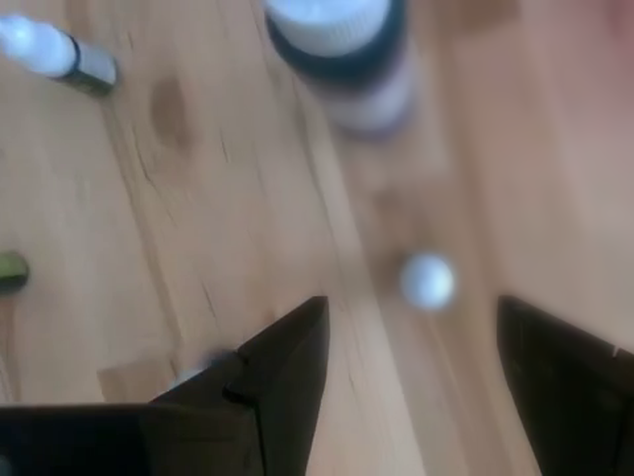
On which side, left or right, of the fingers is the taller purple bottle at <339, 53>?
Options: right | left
left
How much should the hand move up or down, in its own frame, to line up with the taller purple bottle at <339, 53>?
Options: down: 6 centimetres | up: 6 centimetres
up: 6 centimetres
